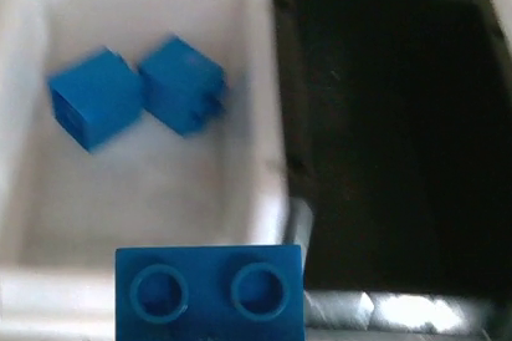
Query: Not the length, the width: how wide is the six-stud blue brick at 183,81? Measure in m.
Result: Just about 0.048 m.
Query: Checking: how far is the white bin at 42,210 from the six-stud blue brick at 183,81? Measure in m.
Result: Roughly 0.099 m in a straight line.
